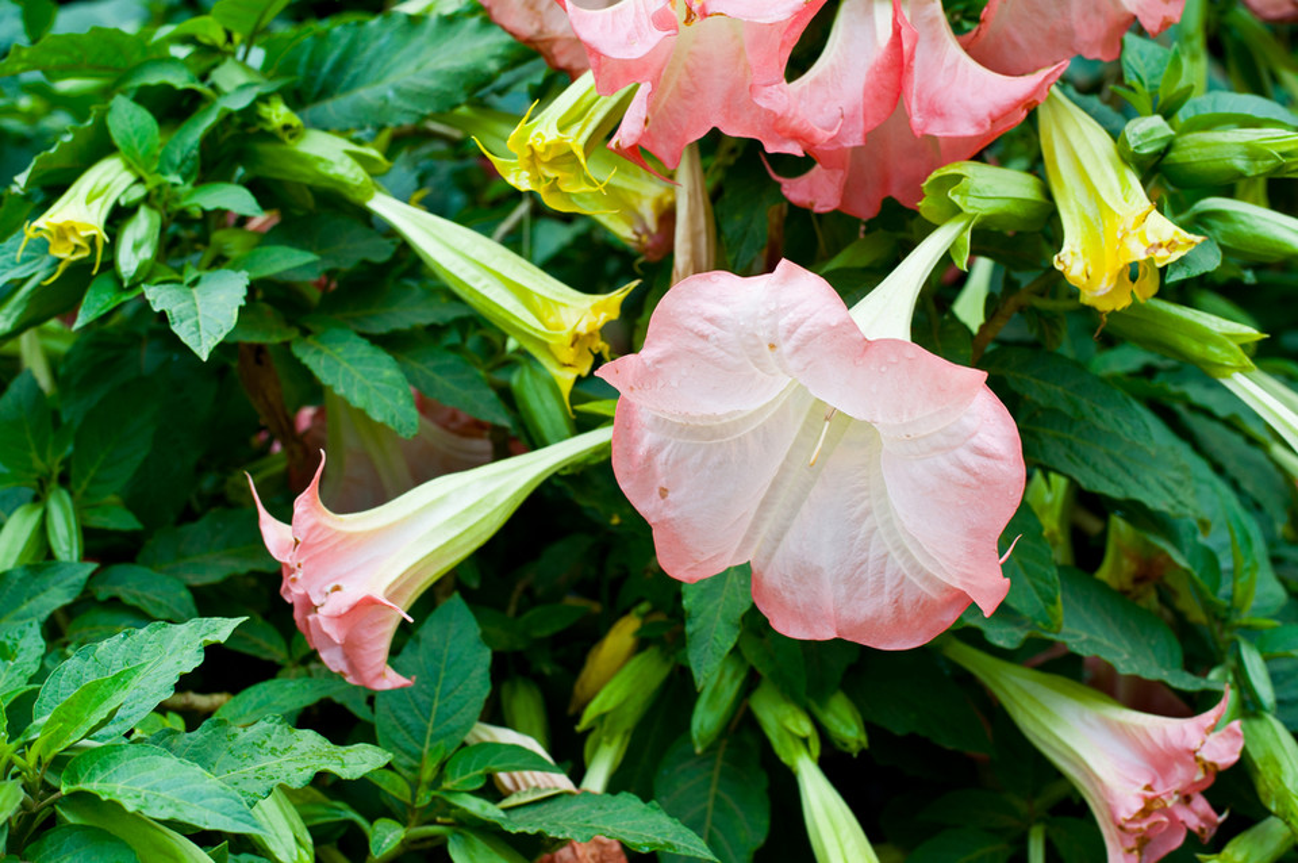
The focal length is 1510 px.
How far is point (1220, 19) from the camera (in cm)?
92.3
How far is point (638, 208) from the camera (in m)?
0.639
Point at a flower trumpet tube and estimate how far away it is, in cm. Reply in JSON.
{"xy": [818, 452], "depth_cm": 55.7}
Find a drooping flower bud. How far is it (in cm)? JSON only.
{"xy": [1102, 213], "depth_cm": 55.8}
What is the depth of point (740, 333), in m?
0.508
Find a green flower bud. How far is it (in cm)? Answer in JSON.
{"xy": [1186, 336], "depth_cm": 58.1}
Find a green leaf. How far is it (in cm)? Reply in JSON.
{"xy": [395, 68], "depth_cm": 68.3}
